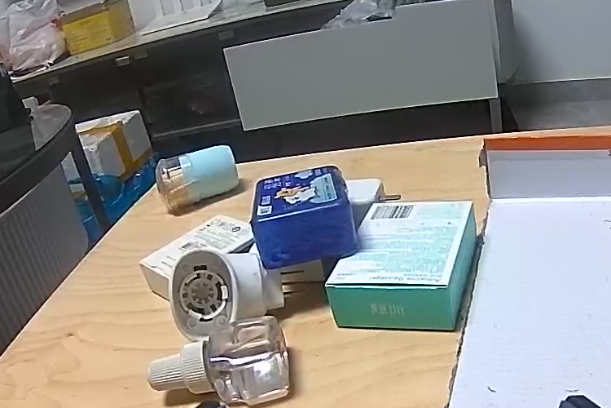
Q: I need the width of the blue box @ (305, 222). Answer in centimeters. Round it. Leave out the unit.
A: 6
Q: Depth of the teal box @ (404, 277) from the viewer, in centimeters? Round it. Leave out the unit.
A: 32
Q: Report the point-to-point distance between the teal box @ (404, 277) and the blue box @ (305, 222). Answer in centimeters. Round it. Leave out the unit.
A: 6
